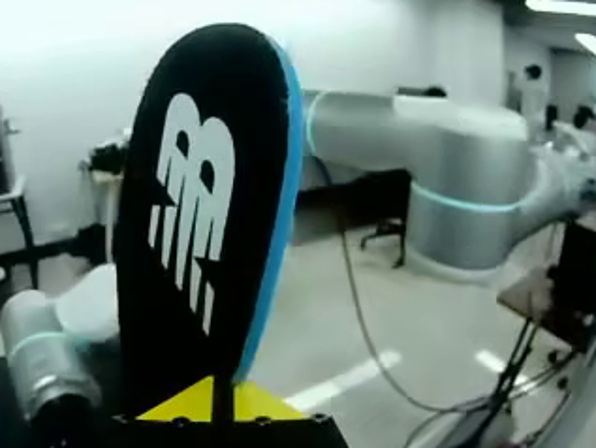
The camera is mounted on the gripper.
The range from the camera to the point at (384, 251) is 3.07 meters.
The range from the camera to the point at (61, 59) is 2.34 meters.
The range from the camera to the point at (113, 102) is 2.66 meters.
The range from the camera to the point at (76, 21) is 2.33 meters.
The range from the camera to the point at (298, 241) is 3.20 meters.
